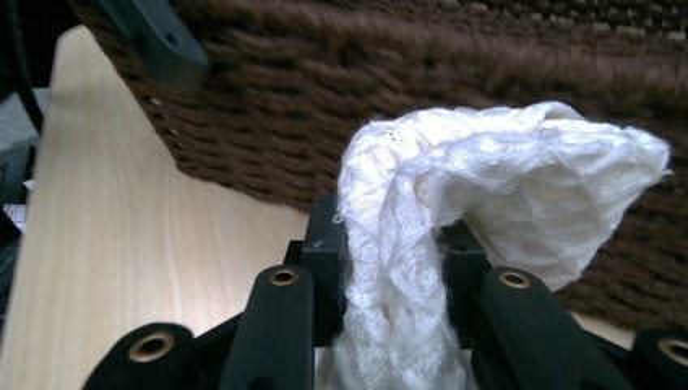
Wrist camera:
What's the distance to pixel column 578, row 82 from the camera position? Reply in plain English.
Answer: The z-distance from the camera to pixel column 578, row 82 is 0.086 m.
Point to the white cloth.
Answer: column 502, row 187
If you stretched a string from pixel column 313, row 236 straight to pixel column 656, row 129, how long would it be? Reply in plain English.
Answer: The real-world distance between pixel column 313, row 236 and pixel column 656, row 129 is approximately 0.091 m.
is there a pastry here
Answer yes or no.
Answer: no
